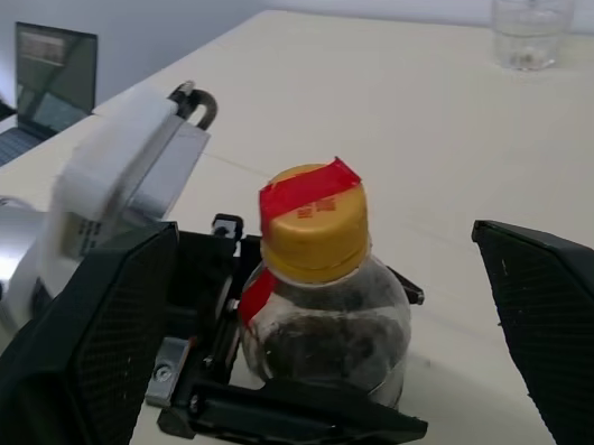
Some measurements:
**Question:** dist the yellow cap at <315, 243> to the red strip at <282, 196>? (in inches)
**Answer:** 0.7 in

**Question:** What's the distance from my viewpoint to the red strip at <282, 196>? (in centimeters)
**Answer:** 11.8 cm

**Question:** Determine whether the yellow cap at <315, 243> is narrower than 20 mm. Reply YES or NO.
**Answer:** NO

